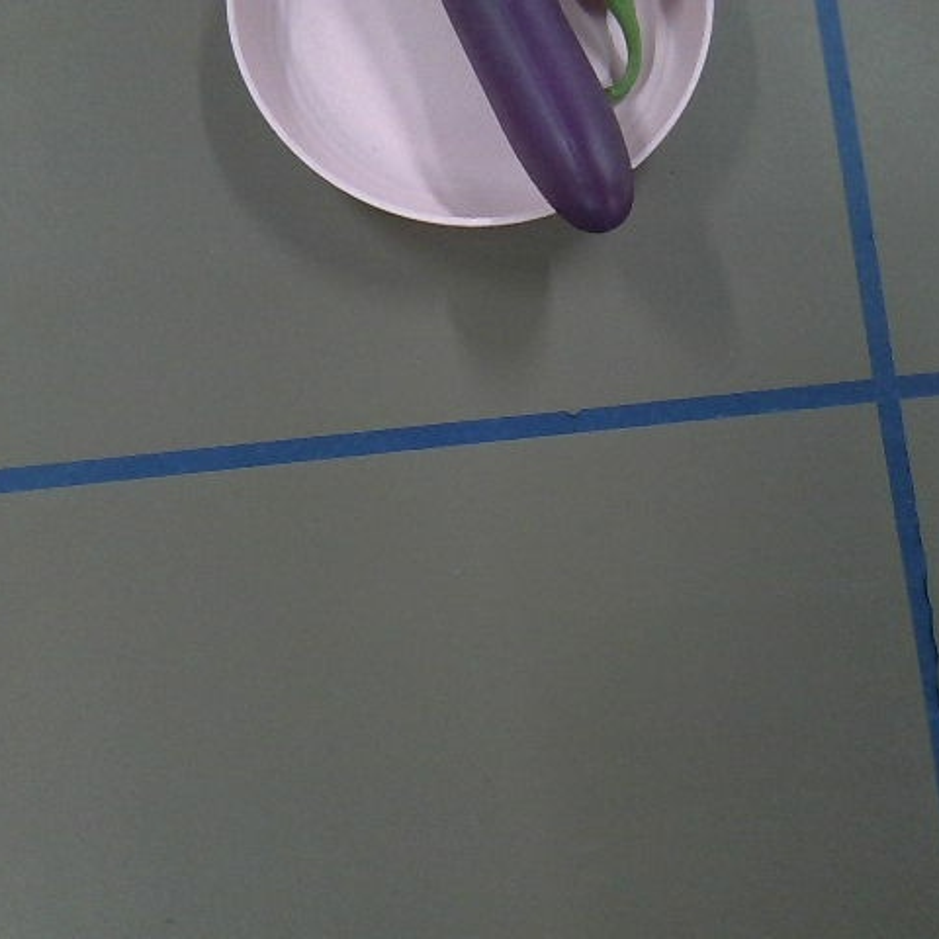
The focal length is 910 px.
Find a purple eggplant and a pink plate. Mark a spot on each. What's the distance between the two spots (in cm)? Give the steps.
Purple eggplant: pixel (546, 96), depth ~ 33.9 cm
Pink plate: pixel (364, 83), depth ~ 39.2 cm
Gap in the image plane ~ 8.0 cm
Depth gap = 39.2 - 33.9 = 5.3 cm
Distance = sqrt(gap in the image plane**2 + depth gap**2) = sqrt(8.0**2 + 5.3**2) = 9.6 cm
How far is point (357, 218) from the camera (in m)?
0.39
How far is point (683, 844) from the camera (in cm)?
37.2
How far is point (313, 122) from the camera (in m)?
0.38
